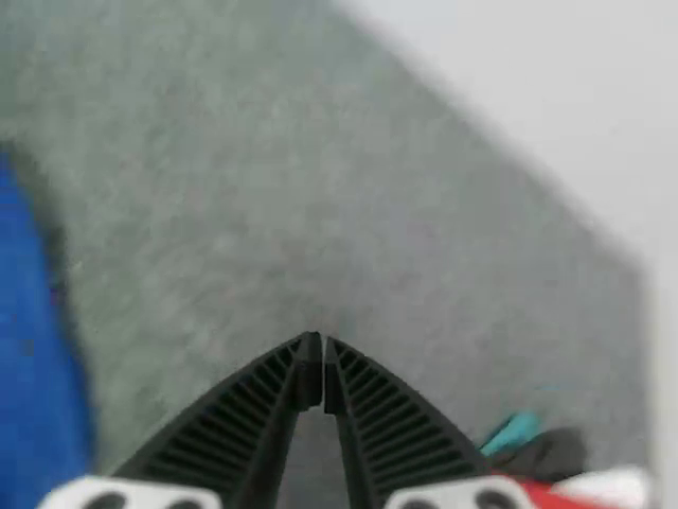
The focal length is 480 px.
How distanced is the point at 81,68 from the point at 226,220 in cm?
10.5

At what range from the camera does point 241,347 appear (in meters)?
0.255

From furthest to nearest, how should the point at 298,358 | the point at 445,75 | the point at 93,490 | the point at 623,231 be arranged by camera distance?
the point at 623,231 → the point at 445,75 → the point at 298,358 → the point at 93,490

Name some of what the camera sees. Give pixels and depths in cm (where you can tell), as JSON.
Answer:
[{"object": "blue shirt", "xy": [31, 361], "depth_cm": 20.1}, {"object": "red shirt", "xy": [543, 495]}]

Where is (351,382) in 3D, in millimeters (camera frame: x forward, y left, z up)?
(109, 0, -29)

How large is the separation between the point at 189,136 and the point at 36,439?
16.6 centimetres

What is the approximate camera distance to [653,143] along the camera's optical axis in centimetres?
44.2

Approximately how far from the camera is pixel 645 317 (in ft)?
1.794

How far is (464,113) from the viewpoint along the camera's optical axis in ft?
1.464

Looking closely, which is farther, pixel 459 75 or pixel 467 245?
pixel 459 75

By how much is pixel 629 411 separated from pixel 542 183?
0.240 meters

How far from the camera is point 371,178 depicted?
0.348m

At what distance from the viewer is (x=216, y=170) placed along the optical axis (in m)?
0.276

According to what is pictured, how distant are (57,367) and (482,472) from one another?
0.193m

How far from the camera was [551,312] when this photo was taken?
43.8cm

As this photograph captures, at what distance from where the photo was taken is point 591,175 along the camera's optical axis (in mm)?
493

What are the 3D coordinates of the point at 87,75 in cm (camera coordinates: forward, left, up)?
(24.7, 13.5, 9.2)

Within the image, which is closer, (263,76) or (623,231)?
(263,76)
